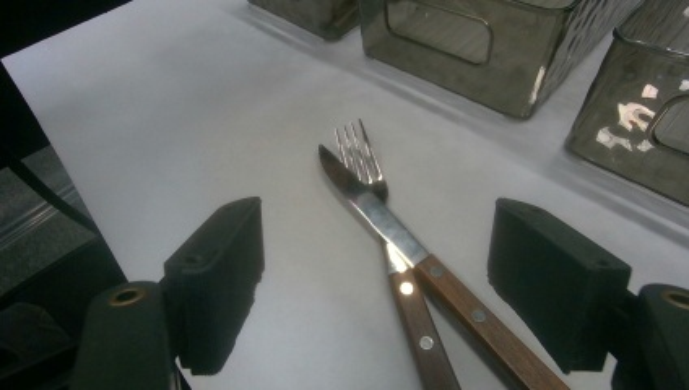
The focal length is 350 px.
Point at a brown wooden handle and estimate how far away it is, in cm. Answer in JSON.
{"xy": [522, 361], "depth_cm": 14.7}
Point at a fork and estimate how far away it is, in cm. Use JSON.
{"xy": [358, 156], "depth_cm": 24.1}
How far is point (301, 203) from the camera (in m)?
0.225
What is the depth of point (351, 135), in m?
0.254
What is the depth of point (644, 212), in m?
0.189
